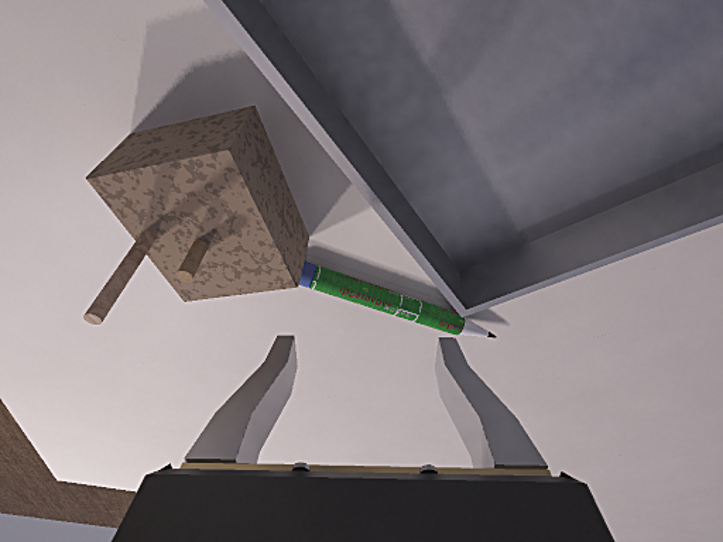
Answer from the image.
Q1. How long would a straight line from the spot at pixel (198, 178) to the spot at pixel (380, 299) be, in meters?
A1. 0.125

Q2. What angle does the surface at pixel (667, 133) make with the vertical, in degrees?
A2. 90

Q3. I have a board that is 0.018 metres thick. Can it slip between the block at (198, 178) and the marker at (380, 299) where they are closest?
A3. no

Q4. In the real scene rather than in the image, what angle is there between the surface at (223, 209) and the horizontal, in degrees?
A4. 0

